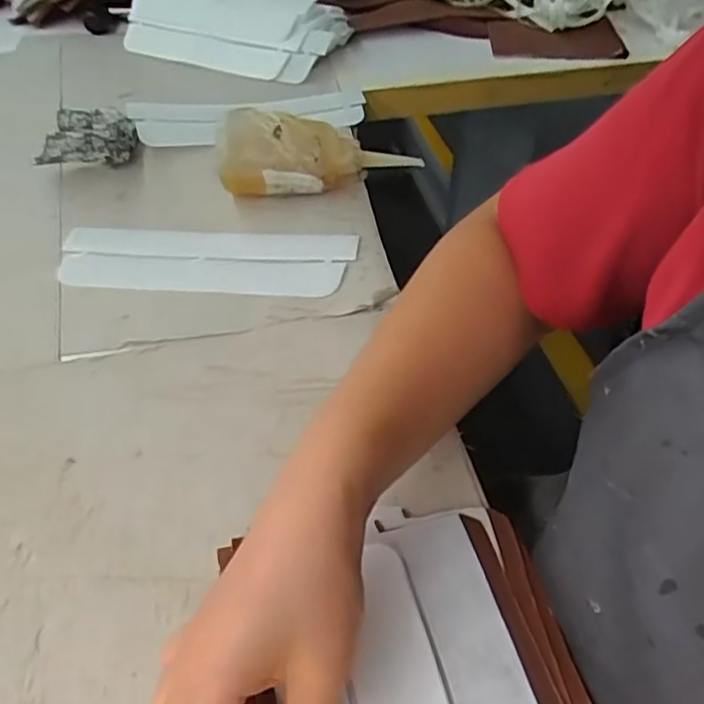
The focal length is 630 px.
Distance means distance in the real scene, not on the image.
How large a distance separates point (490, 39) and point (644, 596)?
0.671 metres

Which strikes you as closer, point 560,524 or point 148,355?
point 560,524

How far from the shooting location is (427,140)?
36.86 inches

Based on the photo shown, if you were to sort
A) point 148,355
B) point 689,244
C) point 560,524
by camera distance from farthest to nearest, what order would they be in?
point 148,355 > point 560,524 > point 689,244

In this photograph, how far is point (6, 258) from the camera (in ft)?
1.557

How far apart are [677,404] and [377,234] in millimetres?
326

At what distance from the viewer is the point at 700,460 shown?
0.640 ft

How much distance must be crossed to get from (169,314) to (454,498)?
0.236m

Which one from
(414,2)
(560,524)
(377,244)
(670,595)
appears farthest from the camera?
(414,2)

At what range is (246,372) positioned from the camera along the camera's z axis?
0.411 m

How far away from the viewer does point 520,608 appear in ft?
0.957

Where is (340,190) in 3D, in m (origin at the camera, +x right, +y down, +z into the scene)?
(-0.009, -0.136, 0.536)

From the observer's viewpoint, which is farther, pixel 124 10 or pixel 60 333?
pixel 124 10

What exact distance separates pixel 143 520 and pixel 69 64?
0.632 m

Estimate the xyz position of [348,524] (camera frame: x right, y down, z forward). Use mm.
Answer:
(-1, 67, 247)

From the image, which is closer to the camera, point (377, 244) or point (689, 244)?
point (689, 244)

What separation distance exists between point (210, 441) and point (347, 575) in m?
0.159

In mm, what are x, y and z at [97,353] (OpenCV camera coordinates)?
(-171, 1, 426)

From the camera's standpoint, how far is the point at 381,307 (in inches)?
17.36

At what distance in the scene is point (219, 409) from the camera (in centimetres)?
39.1

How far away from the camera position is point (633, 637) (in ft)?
0.716

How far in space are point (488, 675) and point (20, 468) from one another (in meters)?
0.276

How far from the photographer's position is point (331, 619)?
23.1cm
